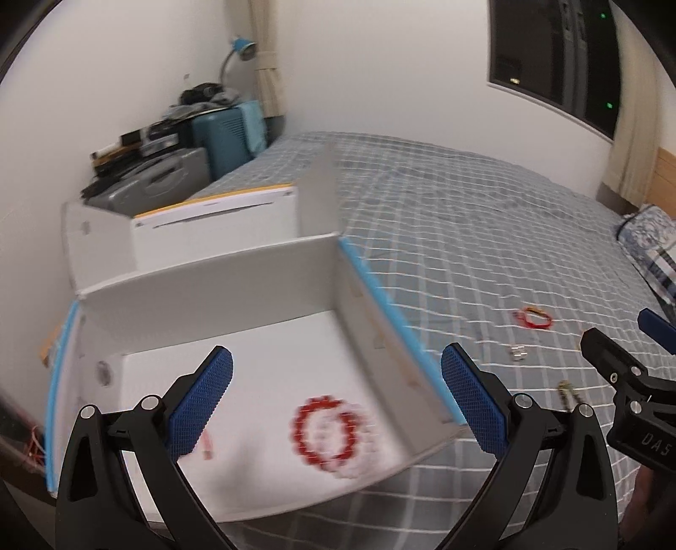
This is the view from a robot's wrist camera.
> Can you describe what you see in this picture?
An open white box with beaded bracelets inside sits in front of your gripper on a bed with a grey checked cover, with more small jewellery on the bed and suitcases in the corner.
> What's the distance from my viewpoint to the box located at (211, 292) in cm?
~27.2 centimeters
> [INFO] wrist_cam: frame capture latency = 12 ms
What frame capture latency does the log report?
12 ms
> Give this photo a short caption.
Bracelets in a box on a bed
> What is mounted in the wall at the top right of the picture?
A dark window
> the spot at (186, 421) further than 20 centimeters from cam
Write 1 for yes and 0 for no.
0
